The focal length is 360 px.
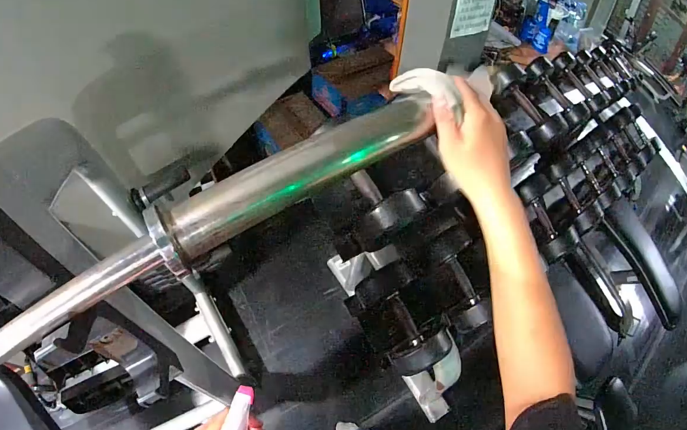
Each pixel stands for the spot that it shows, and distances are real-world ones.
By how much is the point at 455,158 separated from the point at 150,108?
0.78 metres

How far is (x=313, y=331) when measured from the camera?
4.572 ft

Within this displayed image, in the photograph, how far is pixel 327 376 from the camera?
1.31 m

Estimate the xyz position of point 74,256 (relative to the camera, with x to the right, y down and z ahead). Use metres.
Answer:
(-0.290, 0.035, 0.311)

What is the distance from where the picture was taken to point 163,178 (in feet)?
3.01

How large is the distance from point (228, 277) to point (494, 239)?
139.2 cm

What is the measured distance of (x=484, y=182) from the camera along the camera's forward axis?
0.34m

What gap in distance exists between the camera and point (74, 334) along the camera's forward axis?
220mm

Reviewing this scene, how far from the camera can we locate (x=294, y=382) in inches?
51.98

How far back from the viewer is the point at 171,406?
115.2 cm

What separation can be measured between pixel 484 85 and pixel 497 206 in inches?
5.75

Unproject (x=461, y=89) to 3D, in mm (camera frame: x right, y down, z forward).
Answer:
(121, -125, 332)

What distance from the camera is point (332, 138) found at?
1.054ft

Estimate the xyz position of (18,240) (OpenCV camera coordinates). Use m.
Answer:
(-0.255, 0.008, 0.201)

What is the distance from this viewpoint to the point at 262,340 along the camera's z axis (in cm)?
138.5
